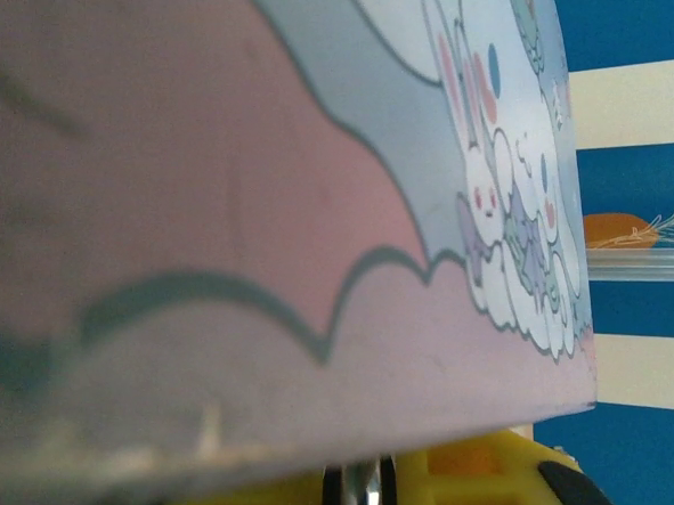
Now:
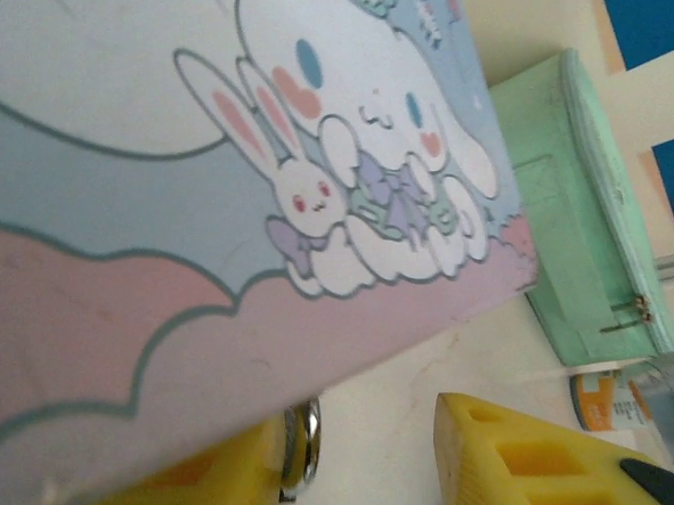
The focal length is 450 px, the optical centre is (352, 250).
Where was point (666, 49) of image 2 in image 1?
[579, 67]
